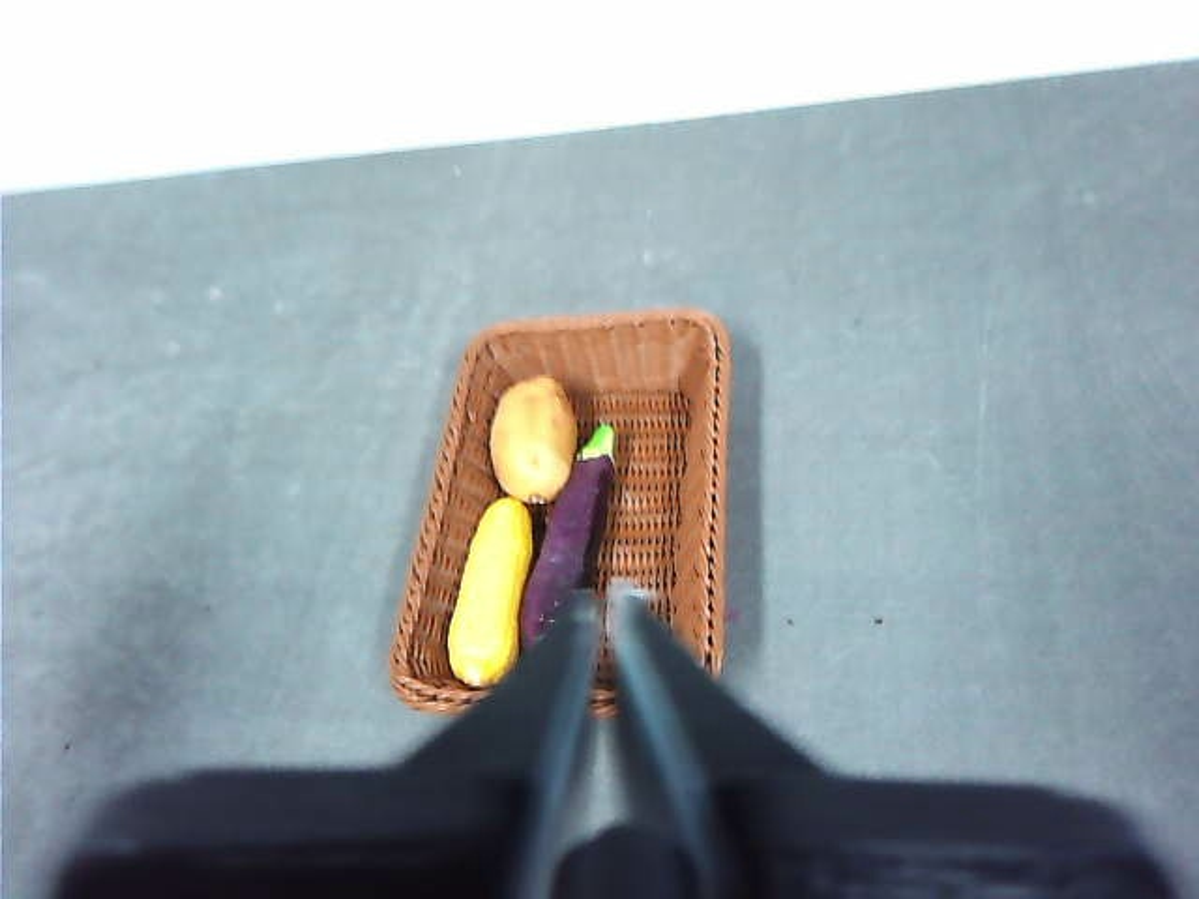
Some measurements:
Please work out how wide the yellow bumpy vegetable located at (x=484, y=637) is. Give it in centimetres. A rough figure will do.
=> ~3cm
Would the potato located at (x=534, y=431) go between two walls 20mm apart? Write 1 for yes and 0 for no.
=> 0
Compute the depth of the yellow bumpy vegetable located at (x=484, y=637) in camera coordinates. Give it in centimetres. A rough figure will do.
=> ~48cm
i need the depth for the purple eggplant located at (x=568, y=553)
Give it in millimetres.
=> ~518mm
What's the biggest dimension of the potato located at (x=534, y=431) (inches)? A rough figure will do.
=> ~3in
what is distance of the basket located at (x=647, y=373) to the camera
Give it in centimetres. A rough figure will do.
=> ~62cm
